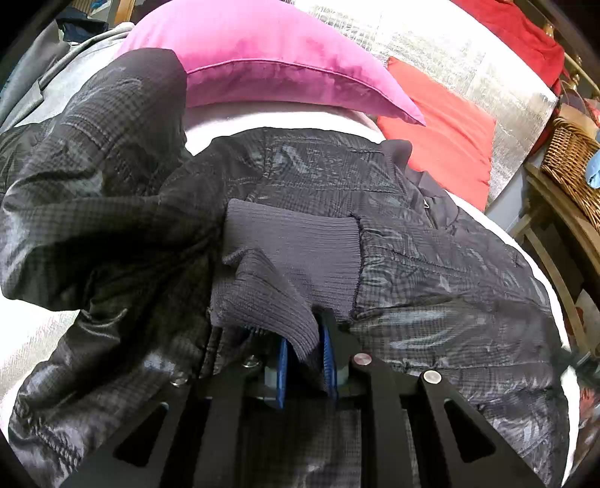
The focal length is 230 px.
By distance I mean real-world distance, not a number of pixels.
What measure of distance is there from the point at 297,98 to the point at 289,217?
171mm

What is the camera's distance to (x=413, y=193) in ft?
0.773

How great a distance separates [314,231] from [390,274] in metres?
0.058

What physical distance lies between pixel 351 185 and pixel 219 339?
0.167 metres

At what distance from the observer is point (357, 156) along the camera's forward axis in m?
0.224

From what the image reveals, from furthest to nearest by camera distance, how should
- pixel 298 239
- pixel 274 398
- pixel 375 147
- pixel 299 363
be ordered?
pixel 375 147 > pixel 298 239 > pixel 299 363 > pixel 274 398

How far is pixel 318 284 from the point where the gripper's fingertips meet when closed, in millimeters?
22

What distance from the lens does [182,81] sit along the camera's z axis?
0.399 feet

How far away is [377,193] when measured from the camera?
20.3cm

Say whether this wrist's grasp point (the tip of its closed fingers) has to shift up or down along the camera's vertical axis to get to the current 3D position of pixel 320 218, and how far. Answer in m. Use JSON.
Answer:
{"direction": "up", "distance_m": 0.061}

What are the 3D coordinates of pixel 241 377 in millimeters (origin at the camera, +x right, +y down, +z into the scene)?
(-20, 41, 69)

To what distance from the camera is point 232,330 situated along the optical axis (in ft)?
0.338

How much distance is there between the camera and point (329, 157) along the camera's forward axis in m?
0.210

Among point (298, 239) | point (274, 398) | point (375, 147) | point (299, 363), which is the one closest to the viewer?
point (274, 398)

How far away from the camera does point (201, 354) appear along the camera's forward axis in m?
0.094

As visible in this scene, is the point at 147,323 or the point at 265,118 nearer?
the point at 147,323

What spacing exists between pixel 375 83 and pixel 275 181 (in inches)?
7.24

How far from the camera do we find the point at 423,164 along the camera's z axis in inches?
18.12

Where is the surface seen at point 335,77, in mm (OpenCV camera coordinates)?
(37, -193, 188)

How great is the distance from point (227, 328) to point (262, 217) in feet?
0.229

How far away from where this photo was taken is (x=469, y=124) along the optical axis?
0.445 metres

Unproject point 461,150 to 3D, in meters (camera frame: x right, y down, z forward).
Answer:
(0.424, -0.283, 0.446)

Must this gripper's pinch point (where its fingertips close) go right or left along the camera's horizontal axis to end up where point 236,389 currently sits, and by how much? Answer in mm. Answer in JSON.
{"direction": "left", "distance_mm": 20}

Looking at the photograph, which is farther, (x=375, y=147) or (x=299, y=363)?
(x=375, y=147)

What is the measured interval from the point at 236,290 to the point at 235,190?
95 mm

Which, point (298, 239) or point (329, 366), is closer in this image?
point (329, 366)

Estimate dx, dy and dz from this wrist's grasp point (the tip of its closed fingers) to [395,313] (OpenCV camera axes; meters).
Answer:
(0.060, 0.000, 0.002)
